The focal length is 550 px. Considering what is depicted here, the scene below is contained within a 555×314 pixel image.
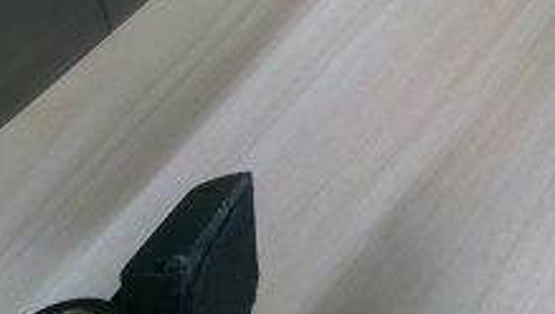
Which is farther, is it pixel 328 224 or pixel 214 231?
pixel 328 224

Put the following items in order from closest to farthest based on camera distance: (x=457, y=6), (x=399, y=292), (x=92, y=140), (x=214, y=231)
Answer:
(x=214, y=231)
(x=399, y=292)
(x=92, y=140)
(x=457, y=6)

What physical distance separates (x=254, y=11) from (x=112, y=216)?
0.083 meters

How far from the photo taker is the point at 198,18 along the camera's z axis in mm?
195

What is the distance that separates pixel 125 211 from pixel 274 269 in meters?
0.046

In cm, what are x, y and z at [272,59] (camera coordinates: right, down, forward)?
(-0.1, -3.3, 18.8)

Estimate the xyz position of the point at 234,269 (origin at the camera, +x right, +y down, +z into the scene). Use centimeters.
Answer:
(-0.7, 1.8, 8.9)

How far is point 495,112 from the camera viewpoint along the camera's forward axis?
18.0 centimetres

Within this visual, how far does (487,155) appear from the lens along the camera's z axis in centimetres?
17.4

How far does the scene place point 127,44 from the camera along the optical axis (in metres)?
0.191

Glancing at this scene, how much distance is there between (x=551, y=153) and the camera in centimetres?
17.3

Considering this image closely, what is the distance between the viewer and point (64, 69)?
0.184 meters

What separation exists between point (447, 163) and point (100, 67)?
115 mm

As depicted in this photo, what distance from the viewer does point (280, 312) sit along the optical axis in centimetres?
15.5

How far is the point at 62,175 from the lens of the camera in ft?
0.565

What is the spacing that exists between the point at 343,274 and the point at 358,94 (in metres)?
0.061

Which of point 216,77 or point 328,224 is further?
point 216,77

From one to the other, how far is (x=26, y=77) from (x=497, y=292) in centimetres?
15.2

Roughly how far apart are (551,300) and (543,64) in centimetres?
8.5

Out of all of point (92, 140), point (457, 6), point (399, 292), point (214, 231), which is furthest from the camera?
point (457, 6)

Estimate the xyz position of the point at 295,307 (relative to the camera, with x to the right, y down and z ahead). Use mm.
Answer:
(5, 43, 156)

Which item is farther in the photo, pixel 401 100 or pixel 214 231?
pixel 401 100

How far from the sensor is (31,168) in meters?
0.173
